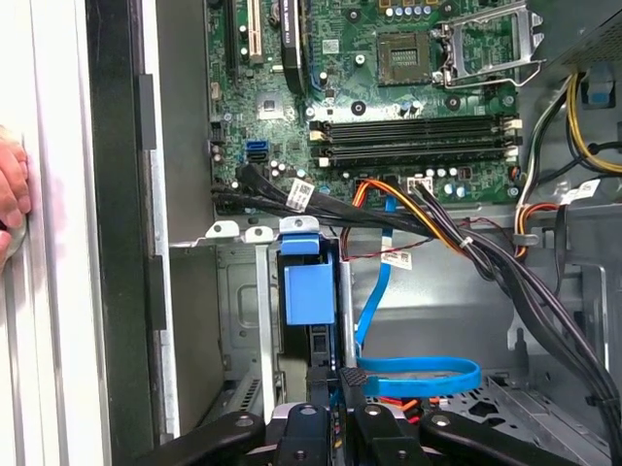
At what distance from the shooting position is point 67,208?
338 millimetres

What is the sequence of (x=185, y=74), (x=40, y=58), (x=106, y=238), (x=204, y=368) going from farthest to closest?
(x=40, y=58) > (x=204, y=368) > (x=185, y=74) > (x=106, y=238)

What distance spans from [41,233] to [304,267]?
290 mm

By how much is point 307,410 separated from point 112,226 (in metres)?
0.11

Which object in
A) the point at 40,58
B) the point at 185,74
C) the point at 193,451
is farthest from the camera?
the point at 40,58

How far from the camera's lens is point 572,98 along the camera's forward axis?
281mm

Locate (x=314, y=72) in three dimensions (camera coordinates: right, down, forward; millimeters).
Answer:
(5, -133, 309)

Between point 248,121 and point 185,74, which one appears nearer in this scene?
point 185,74

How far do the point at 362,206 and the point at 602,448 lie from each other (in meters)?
0.20

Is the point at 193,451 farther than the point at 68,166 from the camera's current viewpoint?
No

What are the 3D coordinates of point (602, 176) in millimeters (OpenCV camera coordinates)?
(205, -43, 266)

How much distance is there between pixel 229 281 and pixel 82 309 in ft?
0.45

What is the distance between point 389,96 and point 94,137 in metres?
0.23

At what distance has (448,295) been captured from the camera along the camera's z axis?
0.33m

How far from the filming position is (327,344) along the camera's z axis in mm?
175

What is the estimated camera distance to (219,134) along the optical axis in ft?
1.00

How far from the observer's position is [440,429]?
0.343 ft

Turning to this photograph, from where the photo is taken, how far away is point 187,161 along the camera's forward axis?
231 millimetres

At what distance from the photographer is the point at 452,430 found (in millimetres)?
104

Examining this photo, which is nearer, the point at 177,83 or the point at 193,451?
the point at 193,451

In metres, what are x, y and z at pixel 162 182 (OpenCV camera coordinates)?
(-0.062, -0.023, 0.163)

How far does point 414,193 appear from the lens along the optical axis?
277 mm

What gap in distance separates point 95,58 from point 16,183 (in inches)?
8.93
